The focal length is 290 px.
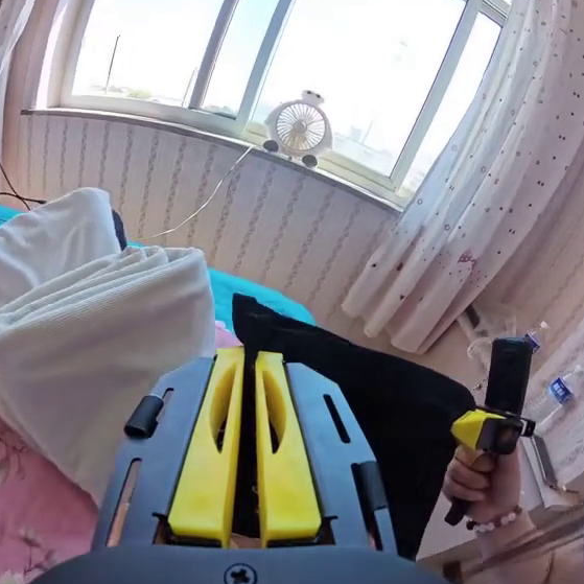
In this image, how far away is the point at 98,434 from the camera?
1.101 feet

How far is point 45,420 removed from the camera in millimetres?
285

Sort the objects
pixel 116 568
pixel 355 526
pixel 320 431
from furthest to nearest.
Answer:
pixel 320 431
pixel 355 526
pixel 116 568

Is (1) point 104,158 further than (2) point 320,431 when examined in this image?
Yes

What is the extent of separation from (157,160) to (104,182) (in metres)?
0.412

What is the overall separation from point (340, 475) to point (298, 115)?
6.466ft

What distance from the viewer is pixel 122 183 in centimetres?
170.9

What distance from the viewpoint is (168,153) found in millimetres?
1641

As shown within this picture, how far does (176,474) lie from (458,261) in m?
1.697

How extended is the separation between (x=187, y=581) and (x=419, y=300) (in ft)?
5.801

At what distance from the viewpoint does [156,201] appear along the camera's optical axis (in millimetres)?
1752

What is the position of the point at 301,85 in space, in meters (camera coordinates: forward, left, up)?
(1.641, -0.094, 1.310)

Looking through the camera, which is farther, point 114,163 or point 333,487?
point 114,163

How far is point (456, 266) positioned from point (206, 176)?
1521mm

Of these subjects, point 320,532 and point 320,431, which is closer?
point 320,532

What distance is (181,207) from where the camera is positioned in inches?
70.95

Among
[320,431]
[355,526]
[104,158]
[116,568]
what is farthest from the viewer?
[104,158]

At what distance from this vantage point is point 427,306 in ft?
5.227

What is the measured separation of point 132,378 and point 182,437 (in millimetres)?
369

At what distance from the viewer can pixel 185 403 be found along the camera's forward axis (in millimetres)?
82

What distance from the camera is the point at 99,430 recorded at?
1.104ft

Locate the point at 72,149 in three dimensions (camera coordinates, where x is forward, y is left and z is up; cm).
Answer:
(156.7, 144.9, 106.5)

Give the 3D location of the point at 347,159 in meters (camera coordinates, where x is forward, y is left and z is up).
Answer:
(1.748, -0.352, 0.825)
